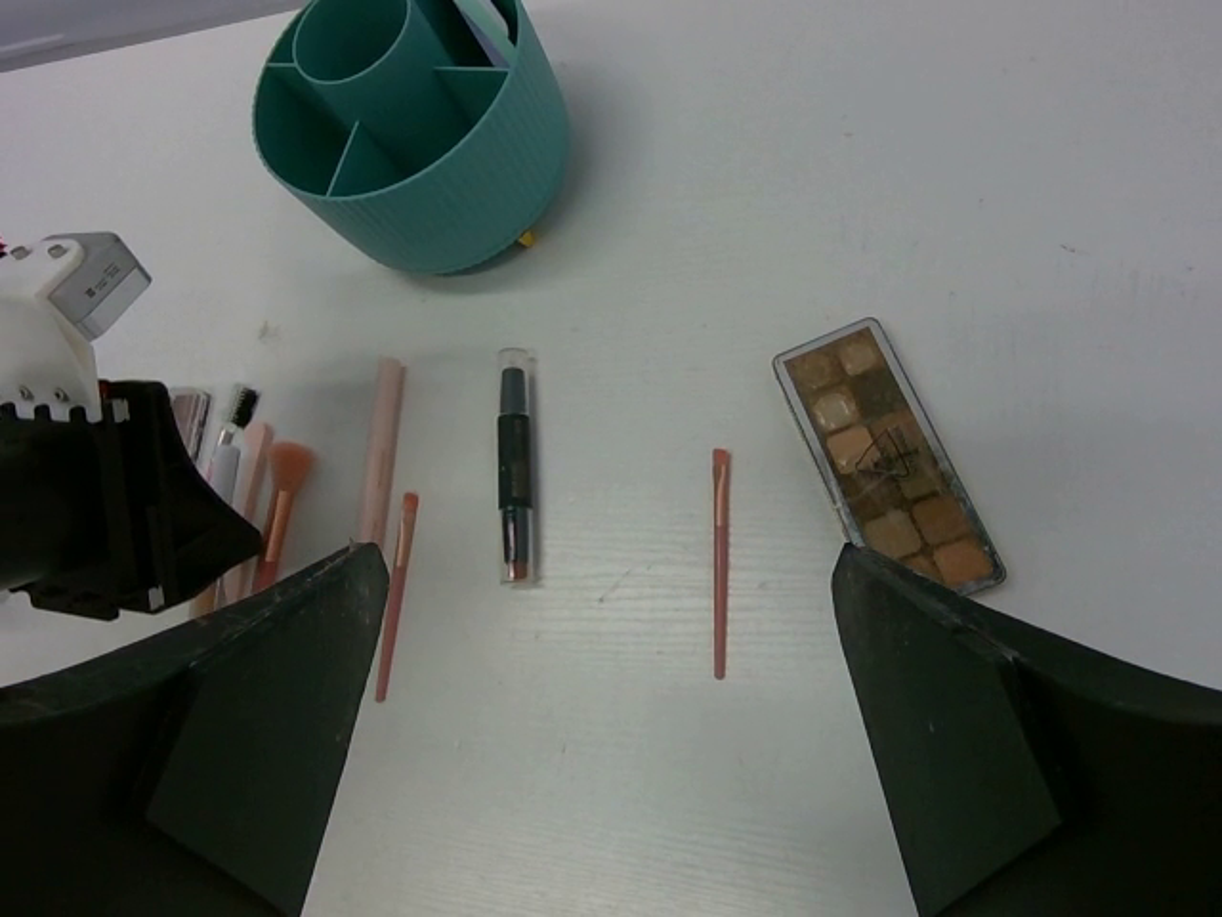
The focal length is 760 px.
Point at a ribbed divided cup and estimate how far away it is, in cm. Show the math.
Location: (457, 201)
Edges: (254, 138), (569, 138)
Span in pixels = 569 - 254 = 315 px
Physical span ≈ 16.0 cm
Depth = focal length × physical span / span in pixels = 760 × 16.0 / 315 = 38.6 cm
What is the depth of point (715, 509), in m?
0.350
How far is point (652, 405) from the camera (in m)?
0.374
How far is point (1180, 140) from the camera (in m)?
0.335
